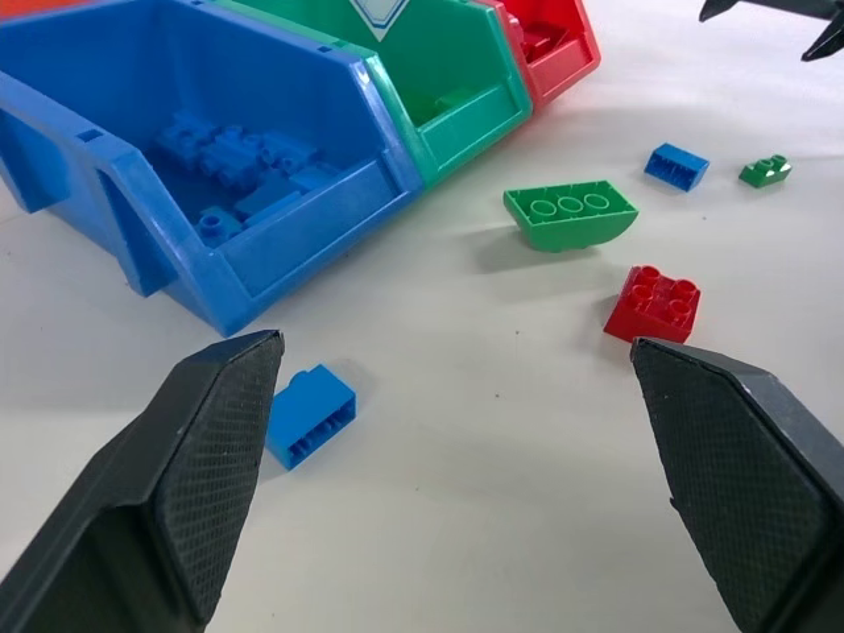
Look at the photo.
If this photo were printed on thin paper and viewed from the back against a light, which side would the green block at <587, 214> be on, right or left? left
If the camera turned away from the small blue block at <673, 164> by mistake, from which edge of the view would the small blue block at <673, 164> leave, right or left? right
